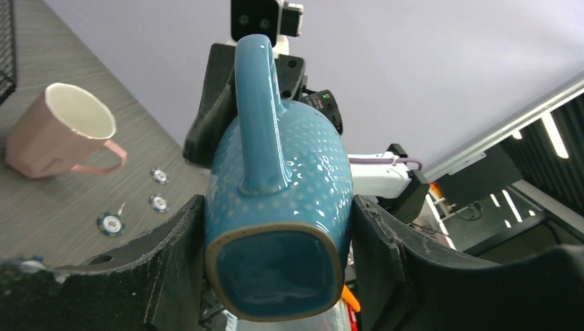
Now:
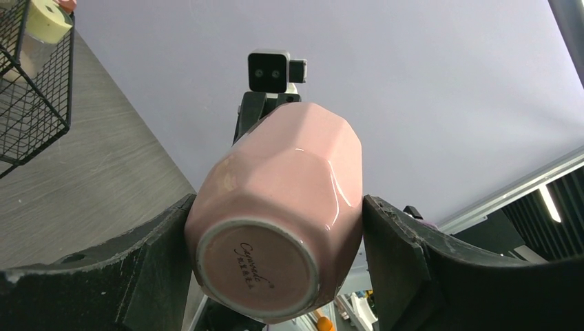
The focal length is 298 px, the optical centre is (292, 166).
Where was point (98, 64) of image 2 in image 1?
[59, 22]
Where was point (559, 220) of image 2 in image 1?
[563, 151]
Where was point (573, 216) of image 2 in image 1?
[577, 146]
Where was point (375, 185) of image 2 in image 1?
[367, 129]
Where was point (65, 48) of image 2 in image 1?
out of view
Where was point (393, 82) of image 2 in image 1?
[380, 15]
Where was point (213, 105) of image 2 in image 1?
[191, 58]
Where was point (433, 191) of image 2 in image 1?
[428, 130]
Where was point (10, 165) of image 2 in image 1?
out of view
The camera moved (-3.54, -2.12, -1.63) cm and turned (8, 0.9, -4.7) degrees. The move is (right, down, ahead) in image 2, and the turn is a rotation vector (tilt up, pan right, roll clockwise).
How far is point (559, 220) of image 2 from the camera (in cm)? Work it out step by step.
In image 1: (563, 151)
Lens distortion: small
Corrected for the turn = (563, 151) rotated by (-8, -0.9, 4.7) degrees = (555, 215)
Shift in y = 215 − 220 = -5 px, too small to triangulate
Depth by eye ≈ 286.6 cm
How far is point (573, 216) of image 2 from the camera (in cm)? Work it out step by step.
In image 1: (577, 146)
Lens distortion: small
Corrected for the turn = (577, 146) rotated by (-8, -0.9, 4.7) degrees = (569, 211)
Shift in y = 211 − 216 = -5 px, too small to triangulate
Depth by eye ≈ 275.0 cm
